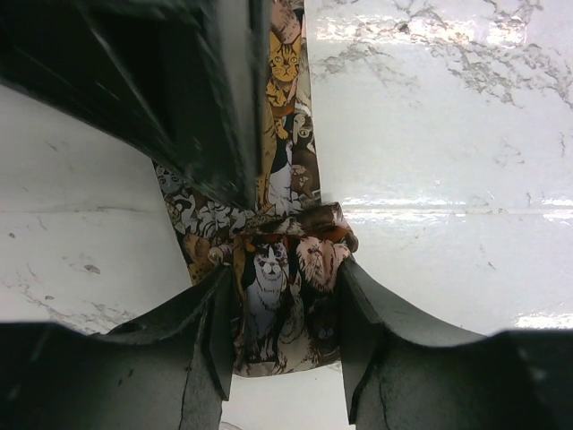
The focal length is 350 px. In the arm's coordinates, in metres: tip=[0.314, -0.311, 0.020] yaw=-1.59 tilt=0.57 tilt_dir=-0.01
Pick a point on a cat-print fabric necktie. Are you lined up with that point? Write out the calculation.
Cat-print fabric necktie: at (285, 246)
Spot straight below the gripper: (287, 260)
Gap right in the picture: about 0.000 m
Gap up in the picture: about 0.016 m
Picture right, in the arm's axes = (cos(yaw), sin(yaw)) = (cos(-1.59), sin(-1.59)) = (-0.019, -1.000)
Picture up, in the arm's axes = (-sin(yaw), cos(yaw)) = (1.000, -0.019)
Move = gap right * picture right + gap up * picture up = 0.000 * (-0.019, -1.000) + 0.016 * (1.000, -0.019) = (0.016, 0.000) m
Target = tip + move = (0.314, -0.311) + (0.016, 0.000) = (0.330, -0.311) m
Length of the move = sqrt(0.016^2 + 0.000^2) = 0.016 m
Lined up (within 0.02 m)? 0.016 < 0.02, so yes
